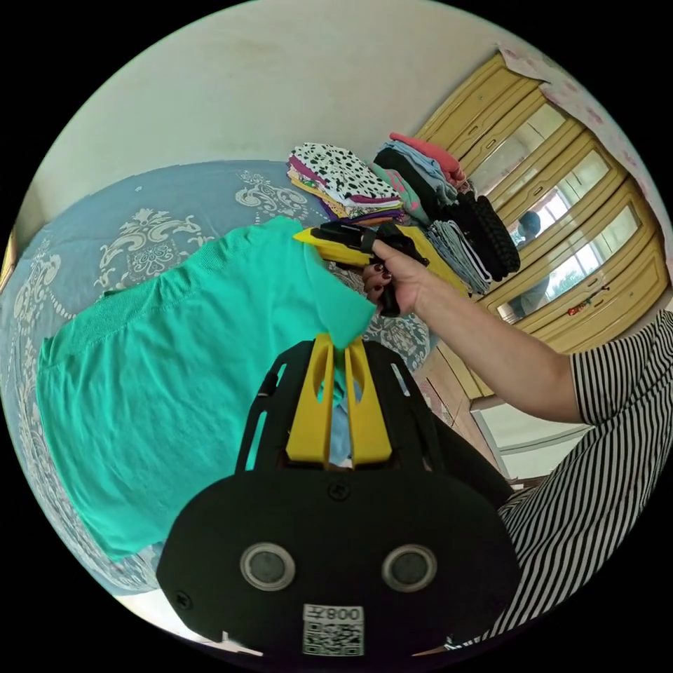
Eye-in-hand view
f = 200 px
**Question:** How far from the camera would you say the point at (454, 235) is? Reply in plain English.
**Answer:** From where the picture was taken, the point at (454, 235) is about 41.6 in away.

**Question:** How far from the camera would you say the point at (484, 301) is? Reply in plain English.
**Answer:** From where the picture was taken, the point at (484, 301) is about 67.0 in away.

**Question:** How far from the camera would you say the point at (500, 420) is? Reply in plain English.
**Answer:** From where the picture was taken, the point at (500, 420) is about 74.4 in away.

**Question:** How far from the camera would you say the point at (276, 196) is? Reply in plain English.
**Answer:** From where the picture was taken, the point at (276, 196) is about 29.4 in away.

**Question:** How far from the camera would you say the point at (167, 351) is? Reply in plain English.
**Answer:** From where the picture was taken, the point at (167, 351) is about 12.7 in away.

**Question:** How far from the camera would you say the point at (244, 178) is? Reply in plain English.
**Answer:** From where the picture was taken, the point at (244, 178) is about 27.8 in away.

